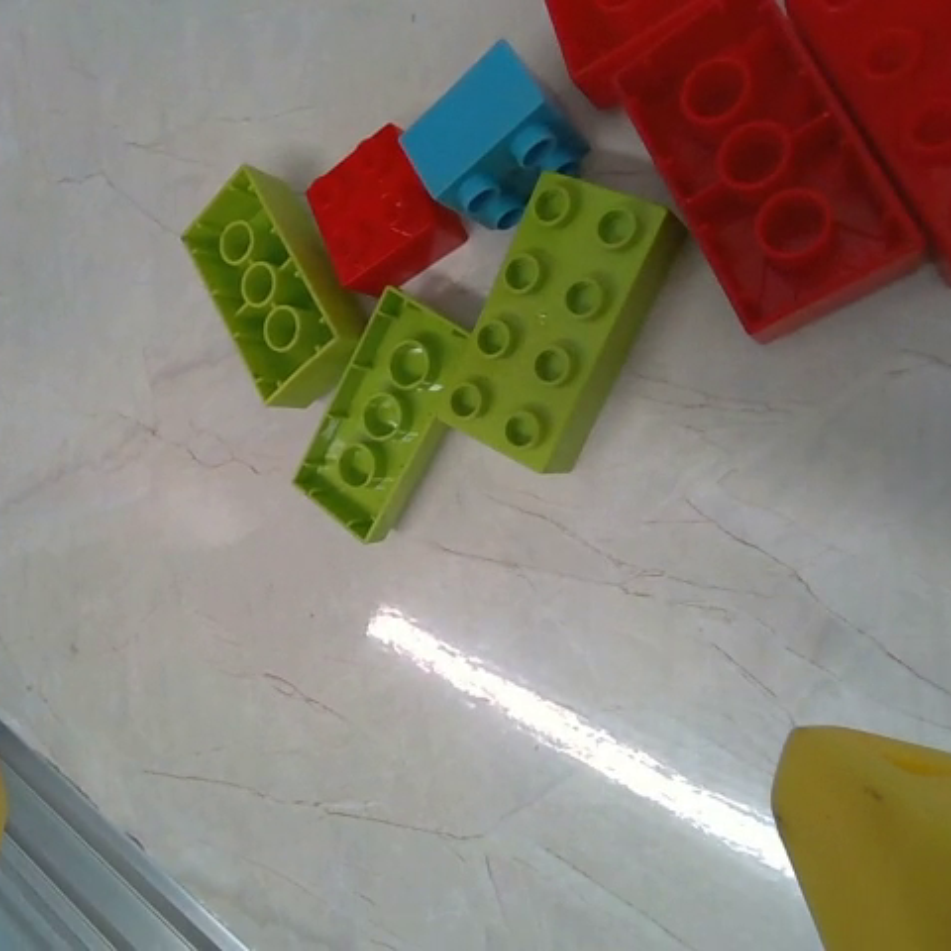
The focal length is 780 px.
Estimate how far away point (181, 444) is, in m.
0.273
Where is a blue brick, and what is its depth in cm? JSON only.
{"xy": [482, 147], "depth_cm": 17.3}
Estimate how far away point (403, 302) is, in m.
0.212
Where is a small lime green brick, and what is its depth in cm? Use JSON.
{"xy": [379, 434], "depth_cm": 21.5}
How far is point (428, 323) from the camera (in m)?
0.207
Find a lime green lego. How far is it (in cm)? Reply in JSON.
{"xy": [256, 248], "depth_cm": 22.4}
